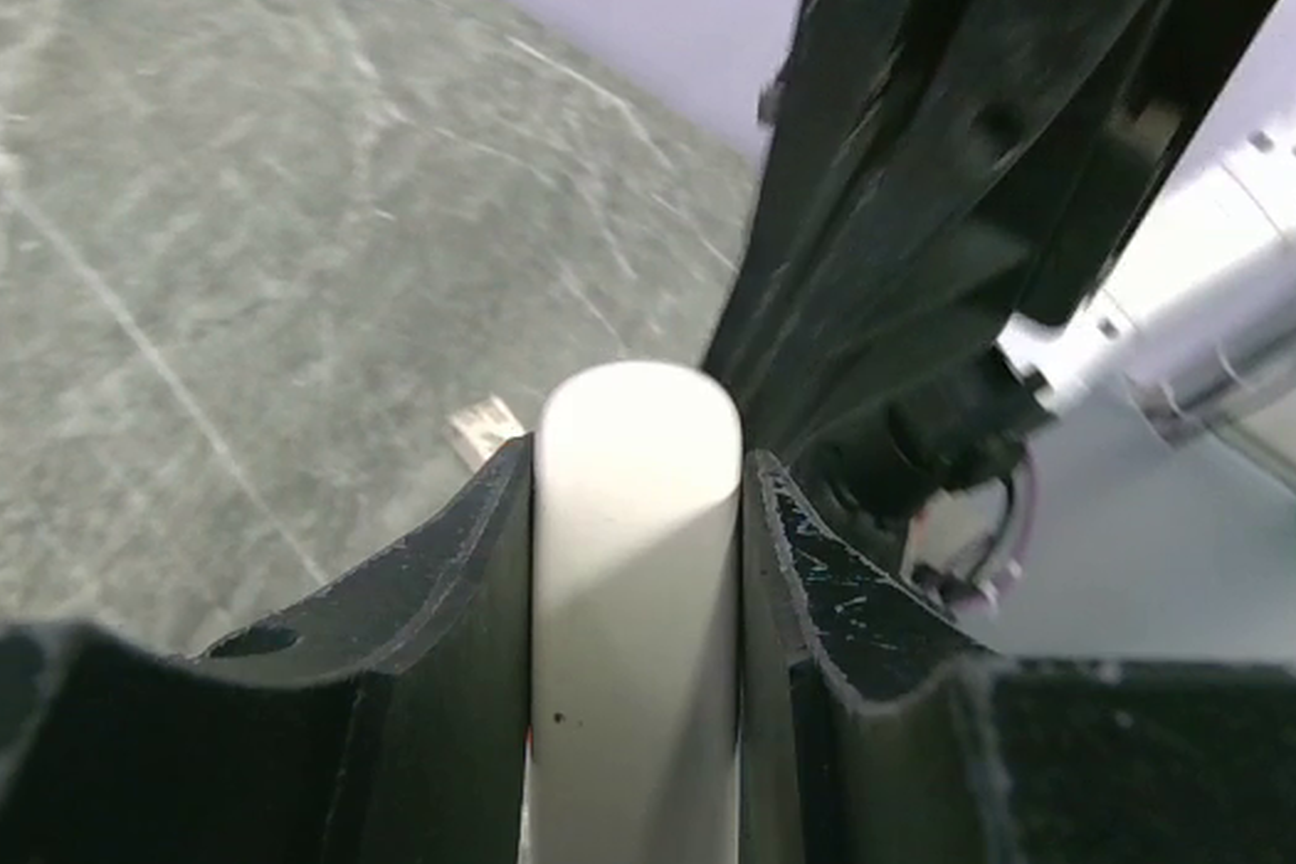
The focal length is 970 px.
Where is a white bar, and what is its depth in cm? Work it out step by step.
Position in the image: (638, 440)
Edge pixels: (535, 650), (735, 653)
Apparent span = √((735 - 535)² + (653 - 650)²) = 200 px
Actual span ≈ 2.6 cm
Depth = focal length · actual span / apparent span = 970 · 2.6 / 200 = 12.6 cm
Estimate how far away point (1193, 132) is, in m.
0.159
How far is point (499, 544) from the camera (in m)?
0.108
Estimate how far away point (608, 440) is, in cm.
12.6
